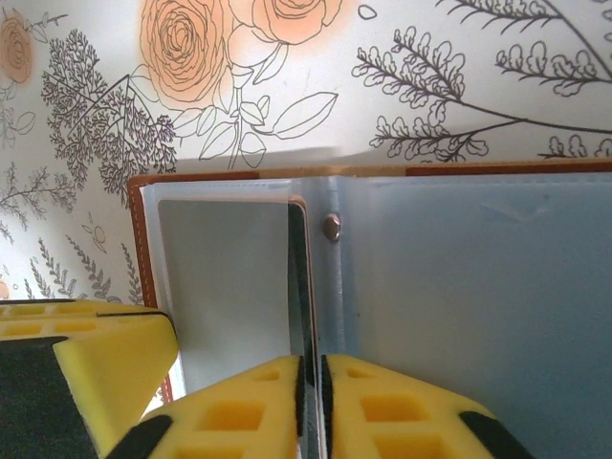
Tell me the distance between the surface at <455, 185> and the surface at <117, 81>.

about 12.1 centimetres

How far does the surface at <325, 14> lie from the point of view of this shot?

about 8.7 centimetres

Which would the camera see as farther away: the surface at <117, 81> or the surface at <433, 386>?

the surface at <117, 81>

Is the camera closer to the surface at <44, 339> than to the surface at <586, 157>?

no

